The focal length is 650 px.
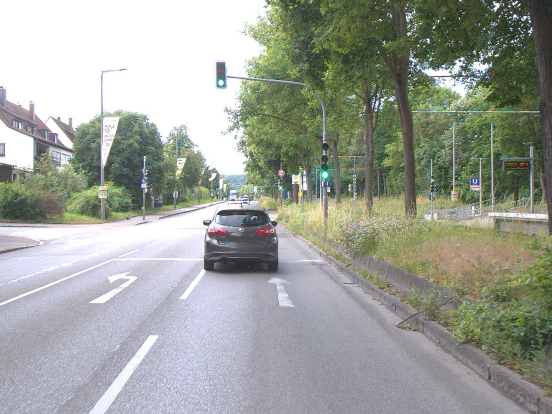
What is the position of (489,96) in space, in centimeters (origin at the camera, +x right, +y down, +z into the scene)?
(458, -226, 1389)

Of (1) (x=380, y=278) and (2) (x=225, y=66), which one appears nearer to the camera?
(1) (x=380, y=278)

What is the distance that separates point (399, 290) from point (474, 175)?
56871mm

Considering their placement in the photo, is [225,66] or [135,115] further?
[135,115]

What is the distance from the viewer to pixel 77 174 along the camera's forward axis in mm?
63924

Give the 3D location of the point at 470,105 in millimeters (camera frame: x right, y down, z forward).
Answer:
(18504, -9225, 61448)

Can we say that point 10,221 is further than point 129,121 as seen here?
No

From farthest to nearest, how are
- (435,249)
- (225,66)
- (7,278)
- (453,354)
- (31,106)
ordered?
(31,106), (225,66), (7,278), (435,249), (453,354)

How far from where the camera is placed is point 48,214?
4300 cm

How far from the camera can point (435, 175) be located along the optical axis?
66.8 meters

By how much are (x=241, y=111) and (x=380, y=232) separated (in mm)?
20484

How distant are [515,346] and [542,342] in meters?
0.60

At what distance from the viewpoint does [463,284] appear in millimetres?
8233

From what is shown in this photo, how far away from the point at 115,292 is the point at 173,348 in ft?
15.5

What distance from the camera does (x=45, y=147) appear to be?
69037 mm

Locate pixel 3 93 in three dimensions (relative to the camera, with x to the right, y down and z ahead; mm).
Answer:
(-28979, -11440, 68336)

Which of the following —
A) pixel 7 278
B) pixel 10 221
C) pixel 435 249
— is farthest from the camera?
pixel 10 221

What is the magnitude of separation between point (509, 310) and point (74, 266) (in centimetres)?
1297

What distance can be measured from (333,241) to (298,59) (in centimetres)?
594

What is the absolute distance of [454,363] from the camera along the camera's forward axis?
21.5 ft

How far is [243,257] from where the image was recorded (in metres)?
14.4

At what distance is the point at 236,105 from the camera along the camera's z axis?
34.6 meters

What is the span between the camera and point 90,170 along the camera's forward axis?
214ft
